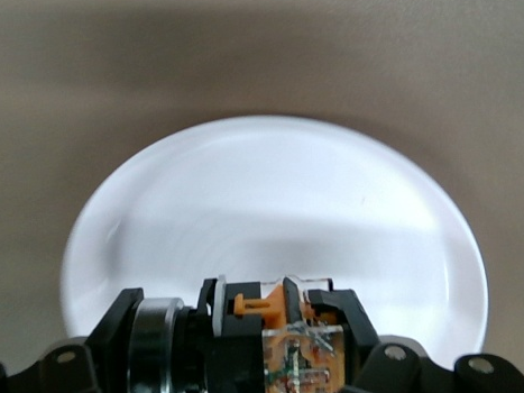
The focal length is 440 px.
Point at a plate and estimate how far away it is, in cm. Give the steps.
Pixel: (240, 198)
Endpoints: (79, 217), (478, 251)
Size in the image = √((478 − 79)² + (251 − 217)²) = 400 px
Physical size ≈ 16.8 cm
Distance = focal length × physical size ÷ size in the image = 440 × 16.8 ÷ 400 = 18.5 cm
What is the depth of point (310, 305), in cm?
13.4
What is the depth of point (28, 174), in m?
0.199
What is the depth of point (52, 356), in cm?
10.9
